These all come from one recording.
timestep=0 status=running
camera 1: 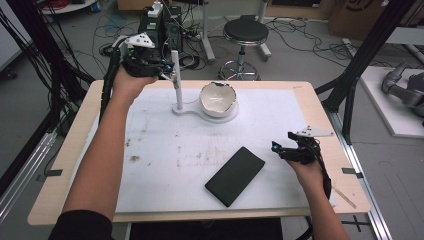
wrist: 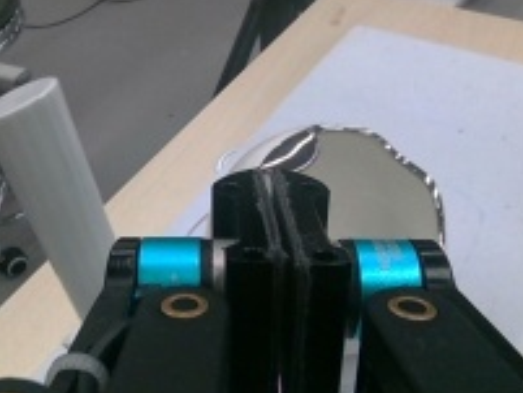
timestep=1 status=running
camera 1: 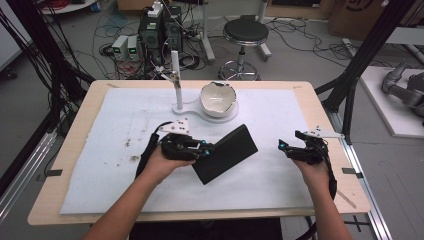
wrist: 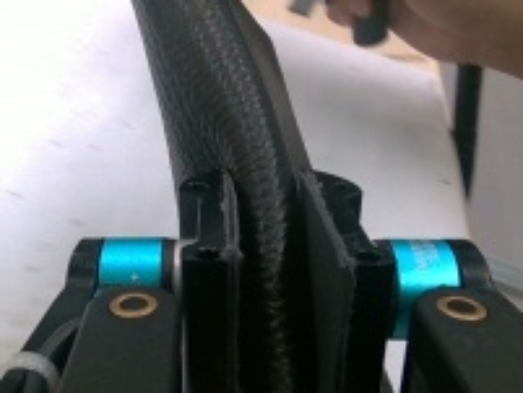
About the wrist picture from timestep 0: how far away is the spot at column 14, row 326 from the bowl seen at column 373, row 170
approximately 27.1 cm
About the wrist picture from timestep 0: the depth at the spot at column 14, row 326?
approximately 39.0 cm
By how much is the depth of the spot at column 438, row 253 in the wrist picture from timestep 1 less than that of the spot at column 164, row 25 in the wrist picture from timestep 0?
177.2 cm
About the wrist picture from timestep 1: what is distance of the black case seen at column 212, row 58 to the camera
approximately 13.5 cm
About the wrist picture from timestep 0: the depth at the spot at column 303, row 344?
approximately 8.6 cm
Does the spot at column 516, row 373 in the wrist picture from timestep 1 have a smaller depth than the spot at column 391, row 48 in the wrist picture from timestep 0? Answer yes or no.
yes
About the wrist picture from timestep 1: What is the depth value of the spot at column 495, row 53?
approximately 34.8 cm
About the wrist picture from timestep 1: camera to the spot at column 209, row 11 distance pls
approximately 14.1 cm
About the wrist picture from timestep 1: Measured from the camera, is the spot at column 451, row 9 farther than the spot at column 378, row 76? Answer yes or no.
no
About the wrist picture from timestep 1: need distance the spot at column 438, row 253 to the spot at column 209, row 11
approximately 8.6 cm
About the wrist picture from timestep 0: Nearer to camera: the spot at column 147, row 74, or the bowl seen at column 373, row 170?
the bowl seen at column 373, row 170
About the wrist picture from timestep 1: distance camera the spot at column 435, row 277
approximately 8.6 cm
